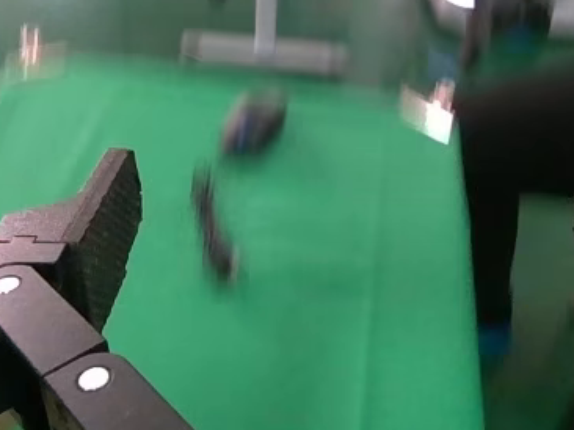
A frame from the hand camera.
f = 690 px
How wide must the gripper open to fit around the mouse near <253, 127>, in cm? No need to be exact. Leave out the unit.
6

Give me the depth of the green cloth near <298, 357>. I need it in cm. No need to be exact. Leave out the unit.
55

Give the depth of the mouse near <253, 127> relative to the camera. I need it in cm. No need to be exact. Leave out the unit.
72

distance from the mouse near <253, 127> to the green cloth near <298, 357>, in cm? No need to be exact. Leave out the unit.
26

